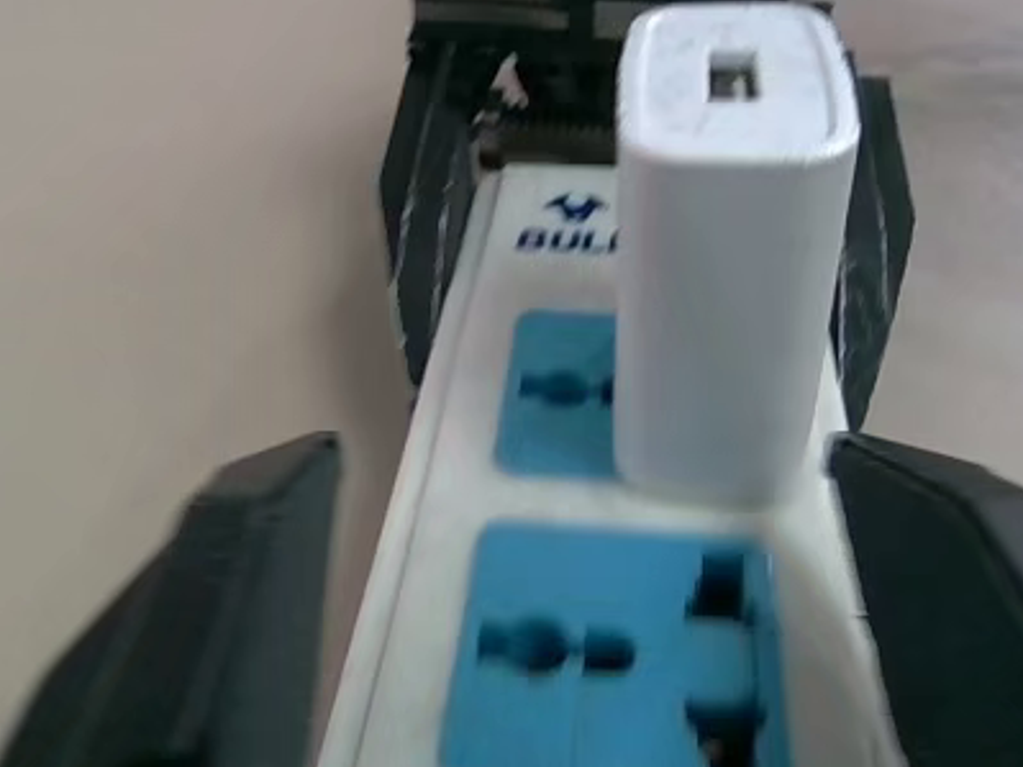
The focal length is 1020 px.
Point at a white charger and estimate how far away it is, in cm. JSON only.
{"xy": [739, 132], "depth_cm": 9.5}
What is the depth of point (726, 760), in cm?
10.0
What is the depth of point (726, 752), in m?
0.100
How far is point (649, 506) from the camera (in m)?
0.120
